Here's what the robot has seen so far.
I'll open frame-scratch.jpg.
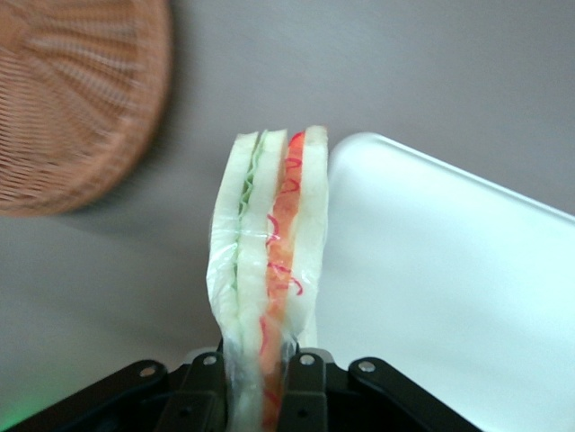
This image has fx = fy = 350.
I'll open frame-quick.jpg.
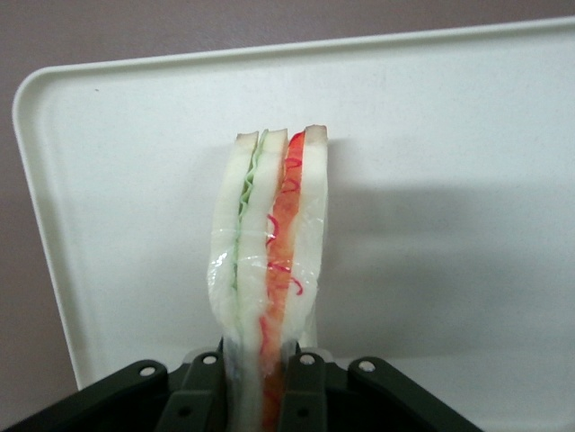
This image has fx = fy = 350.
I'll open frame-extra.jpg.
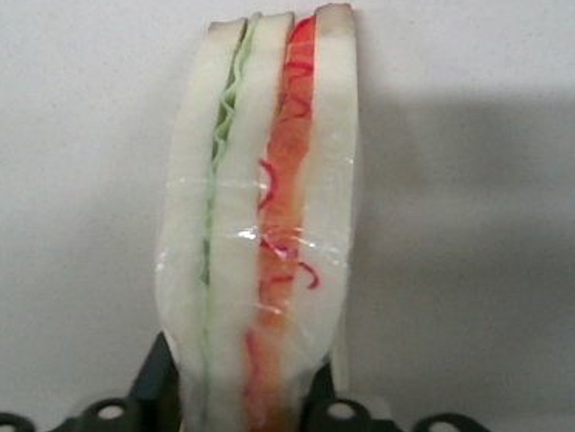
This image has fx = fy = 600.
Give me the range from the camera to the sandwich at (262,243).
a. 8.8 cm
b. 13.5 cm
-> b
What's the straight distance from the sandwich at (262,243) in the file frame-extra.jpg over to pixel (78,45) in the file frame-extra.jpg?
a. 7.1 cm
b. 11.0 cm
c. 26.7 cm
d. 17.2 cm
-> b
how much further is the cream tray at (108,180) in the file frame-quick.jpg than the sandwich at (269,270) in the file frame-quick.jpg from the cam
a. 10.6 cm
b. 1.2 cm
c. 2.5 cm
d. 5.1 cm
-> a
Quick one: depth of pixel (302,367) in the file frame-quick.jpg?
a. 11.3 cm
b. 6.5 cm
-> a
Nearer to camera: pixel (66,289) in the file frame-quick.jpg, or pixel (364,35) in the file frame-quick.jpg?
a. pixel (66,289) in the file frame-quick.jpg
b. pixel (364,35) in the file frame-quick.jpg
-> b
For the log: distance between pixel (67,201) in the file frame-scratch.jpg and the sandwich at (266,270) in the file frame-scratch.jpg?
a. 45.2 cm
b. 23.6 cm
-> b
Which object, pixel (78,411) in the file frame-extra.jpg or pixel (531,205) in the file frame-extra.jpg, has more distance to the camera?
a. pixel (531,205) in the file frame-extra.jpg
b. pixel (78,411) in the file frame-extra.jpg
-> b
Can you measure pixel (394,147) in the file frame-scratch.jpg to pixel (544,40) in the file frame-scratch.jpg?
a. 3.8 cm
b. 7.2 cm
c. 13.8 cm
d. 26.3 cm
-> c
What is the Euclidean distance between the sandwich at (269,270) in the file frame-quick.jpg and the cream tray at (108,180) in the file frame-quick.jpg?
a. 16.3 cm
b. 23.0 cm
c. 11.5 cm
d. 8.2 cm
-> a
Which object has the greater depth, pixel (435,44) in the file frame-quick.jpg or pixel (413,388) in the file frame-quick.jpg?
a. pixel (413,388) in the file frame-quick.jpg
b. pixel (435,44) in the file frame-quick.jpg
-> b
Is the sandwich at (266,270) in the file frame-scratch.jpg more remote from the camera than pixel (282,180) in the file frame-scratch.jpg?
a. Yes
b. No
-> b
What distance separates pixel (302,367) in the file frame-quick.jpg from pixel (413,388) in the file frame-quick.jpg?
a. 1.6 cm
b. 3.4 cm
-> b
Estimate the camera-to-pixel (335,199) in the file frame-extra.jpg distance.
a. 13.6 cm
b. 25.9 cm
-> a
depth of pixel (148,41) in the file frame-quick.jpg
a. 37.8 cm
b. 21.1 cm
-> b
